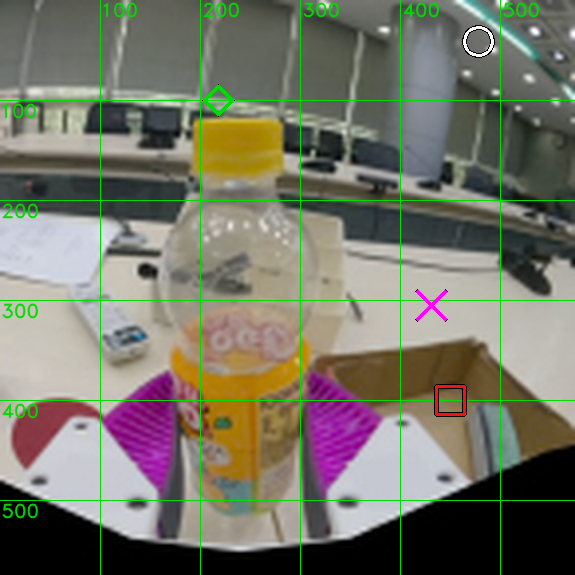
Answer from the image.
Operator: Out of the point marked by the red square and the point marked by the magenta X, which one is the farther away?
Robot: the point marked by the magenta X
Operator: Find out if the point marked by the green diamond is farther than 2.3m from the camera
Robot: yes
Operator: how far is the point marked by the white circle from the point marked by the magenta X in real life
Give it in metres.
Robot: 5.4m
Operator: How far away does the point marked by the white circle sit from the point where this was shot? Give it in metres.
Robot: 3.6m
